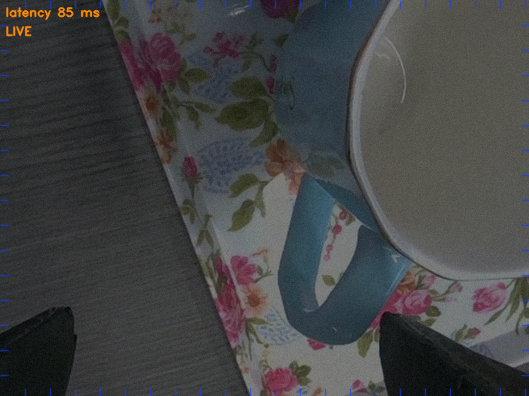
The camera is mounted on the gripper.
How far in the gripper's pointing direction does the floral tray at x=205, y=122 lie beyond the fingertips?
~100 millimetres
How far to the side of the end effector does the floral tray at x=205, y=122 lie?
9 millimetres to the left
